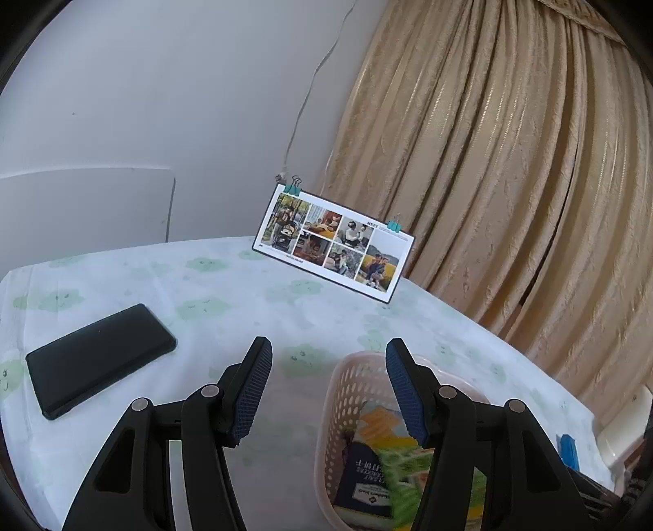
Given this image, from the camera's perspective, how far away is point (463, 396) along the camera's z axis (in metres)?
0.069

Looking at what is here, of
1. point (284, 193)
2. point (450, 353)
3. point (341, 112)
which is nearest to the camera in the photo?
point (450, 353)

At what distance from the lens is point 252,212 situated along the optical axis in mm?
1009

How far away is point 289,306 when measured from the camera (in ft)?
1.150

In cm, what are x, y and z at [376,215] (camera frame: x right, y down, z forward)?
(20.7, -25.2, 100.2)

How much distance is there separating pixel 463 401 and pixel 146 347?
0.242 meters

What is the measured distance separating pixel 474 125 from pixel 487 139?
0.095m

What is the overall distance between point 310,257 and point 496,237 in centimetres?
76.0

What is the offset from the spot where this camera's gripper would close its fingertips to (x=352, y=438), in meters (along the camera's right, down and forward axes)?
(0.020, 0.093, 0.038)

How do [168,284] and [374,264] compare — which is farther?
[374,264]

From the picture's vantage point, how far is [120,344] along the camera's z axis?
0.167 m

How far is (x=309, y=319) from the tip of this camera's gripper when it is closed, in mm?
214

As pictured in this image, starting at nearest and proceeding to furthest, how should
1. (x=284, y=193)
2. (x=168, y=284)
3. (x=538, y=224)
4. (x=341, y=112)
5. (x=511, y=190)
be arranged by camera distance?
1. (x=168, y=284)
2. (x=284, y=193)
3. (x=538, y=224)
4. (x=511, y=190)
5. (x=341, y=112)

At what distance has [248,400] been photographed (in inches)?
3.11

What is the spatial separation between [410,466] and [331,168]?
47.19 inches

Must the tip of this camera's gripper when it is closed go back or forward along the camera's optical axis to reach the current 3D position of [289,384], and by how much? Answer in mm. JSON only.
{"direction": "forward", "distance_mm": 99}

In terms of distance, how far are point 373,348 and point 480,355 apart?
261mm

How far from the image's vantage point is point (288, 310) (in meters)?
0.341

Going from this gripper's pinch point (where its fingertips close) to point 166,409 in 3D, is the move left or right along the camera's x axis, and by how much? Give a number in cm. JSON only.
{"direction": "left", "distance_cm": 5.6}

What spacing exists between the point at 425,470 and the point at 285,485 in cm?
10.3

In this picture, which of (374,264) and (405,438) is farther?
(374,264)

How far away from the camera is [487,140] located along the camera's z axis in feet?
2.204

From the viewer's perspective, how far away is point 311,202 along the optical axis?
464 millimetres

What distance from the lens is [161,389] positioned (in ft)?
0.531

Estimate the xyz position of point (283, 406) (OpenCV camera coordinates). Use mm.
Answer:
(-39, 117, 203)

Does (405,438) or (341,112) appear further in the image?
(341,112)

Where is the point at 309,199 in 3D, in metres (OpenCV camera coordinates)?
(-0.032, -0.147, 0.464)
